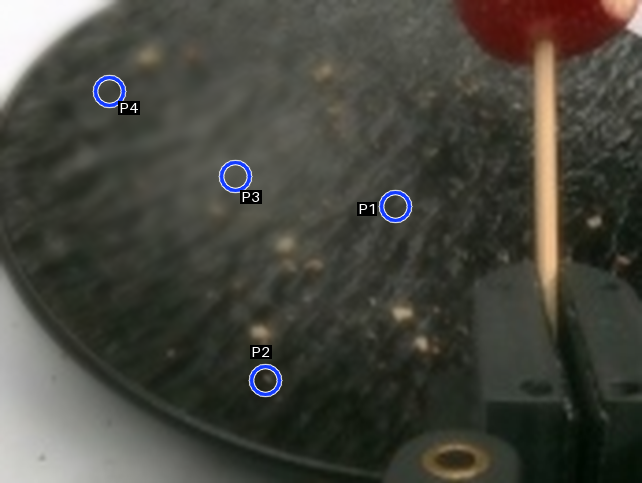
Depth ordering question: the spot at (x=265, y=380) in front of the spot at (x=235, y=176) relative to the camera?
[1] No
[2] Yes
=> 2
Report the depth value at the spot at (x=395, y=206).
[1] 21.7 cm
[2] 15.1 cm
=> 1
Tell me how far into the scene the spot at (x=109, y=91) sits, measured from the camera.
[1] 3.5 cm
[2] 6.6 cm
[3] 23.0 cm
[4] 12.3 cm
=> 3
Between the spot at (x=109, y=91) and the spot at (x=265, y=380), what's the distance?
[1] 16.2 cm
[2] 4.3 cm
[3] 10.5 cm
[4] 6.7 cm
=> 3
